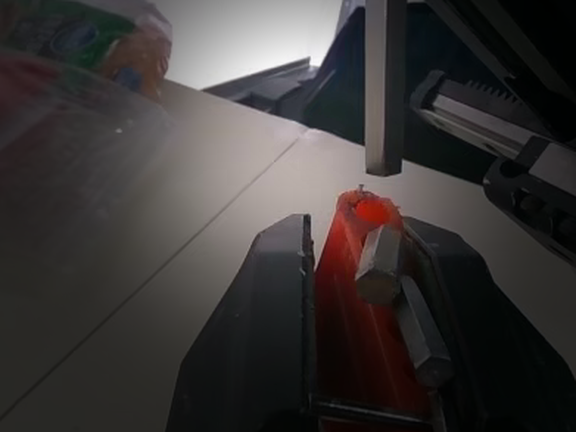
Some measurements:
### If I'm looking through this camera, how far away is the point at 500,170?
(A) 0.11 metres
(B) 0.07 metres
(A)

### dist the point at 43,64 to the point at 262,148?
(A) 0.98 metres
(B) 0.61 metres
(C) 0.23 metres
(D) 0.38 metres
(C)

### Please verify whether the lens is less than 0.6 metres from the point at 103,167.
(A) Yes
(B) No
(A)

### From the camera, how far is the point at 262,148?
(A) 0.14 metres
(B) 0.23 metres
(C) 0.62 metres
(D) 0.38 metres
(C)

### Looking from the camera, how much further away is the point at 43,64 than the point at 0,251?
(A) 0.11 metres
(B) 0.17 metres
(A)

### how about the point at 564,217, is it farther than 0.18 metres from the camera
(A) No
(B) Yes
(A)

